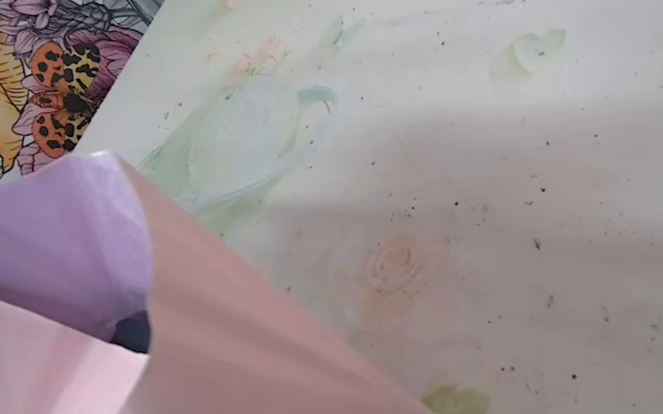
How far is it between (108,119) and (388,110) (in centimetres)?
43.7

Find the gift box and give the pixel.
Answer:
(131, 333)

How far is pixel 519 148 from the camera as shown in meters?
0.295

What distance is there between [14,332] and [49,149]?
0.652 metres

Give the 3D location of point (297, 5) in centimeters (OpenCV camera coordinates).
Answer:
(-2.9, -18.7, 54.5)

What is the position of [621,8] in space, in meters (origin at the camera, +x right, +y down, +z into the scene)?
(0.176, -0.111, 0.299)

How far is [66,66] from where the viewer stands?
0.766m

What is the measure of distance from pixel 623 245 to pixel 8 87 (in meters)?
0.737

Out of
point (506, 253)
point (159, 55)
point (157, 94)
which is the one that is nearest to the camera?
point (506, 253)

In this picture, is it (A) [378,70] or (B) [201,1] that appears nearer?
(A) [378,70]

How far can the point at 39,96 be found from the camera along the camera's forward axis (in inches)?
29.21

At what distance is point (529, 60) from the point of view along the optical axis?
32.3cm

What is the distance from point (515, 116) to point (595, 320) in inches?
5.18

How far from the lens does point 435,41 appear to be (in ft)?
1.278

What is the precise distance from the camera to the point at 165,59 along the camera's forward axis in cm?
67.7

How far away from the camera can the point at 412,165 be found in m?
0.340

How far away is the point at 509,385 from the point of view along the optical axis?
0.764ft

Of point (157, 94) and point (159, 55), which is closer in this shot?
point (157, 94)
